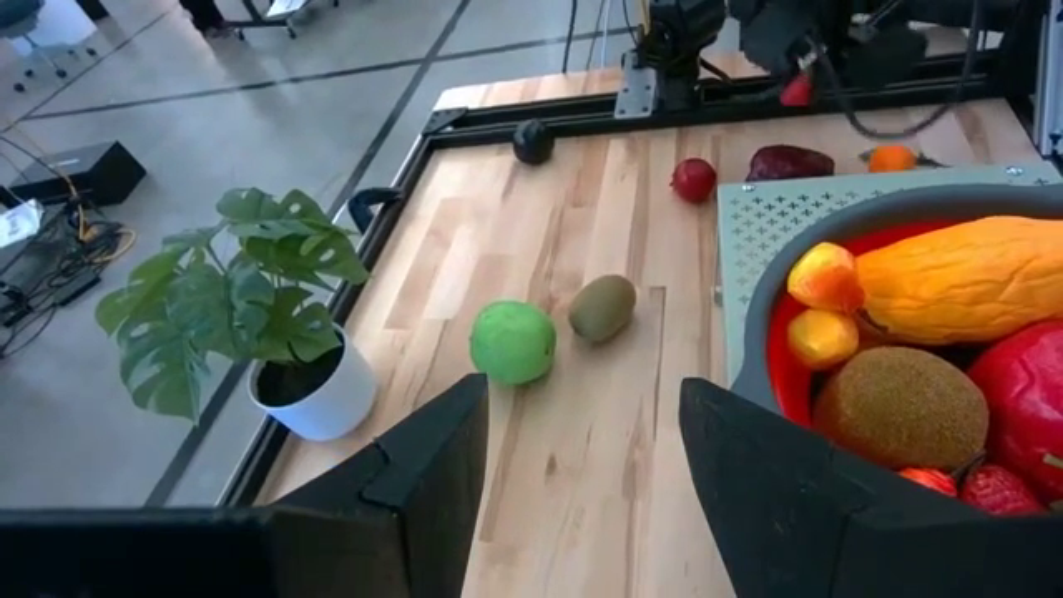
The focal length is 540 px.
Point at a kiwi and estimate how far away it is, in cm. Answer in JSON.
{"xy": [902, 409], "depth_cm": 20.8}
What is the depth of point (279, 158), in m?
2.78
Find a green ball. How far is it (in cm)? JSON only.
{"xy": [515, 334], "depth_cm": 46.7}
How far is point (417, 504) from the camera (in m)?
0.06
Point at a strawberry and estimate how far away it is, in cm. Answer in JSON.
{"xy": [999, 492], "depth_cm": 20.3}
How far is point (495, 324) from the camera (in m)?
0.47
